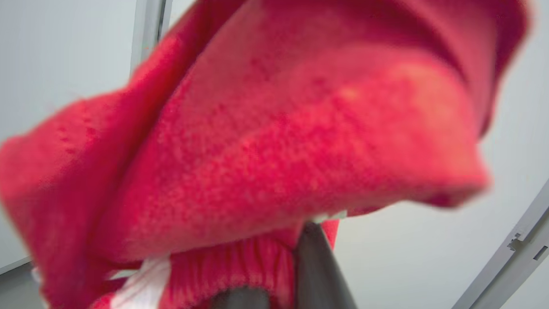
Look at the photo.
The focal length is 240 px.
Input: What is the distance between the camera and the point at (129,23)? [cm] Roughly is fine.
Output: Approx. 57 cm.
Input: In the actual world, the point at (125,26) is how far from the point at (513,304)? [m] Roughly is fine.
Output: Approx. 1.08 m.
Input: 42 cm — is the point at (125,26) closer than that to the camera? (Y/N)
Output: N.
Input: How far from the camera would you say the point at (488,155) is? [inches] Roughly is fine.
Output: Approx. 18 in.
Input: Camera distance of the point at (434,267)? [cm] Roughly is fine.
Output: Approx. 54 cm.
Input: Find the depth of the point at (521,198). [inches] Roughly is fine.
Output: Approx. 18 in.
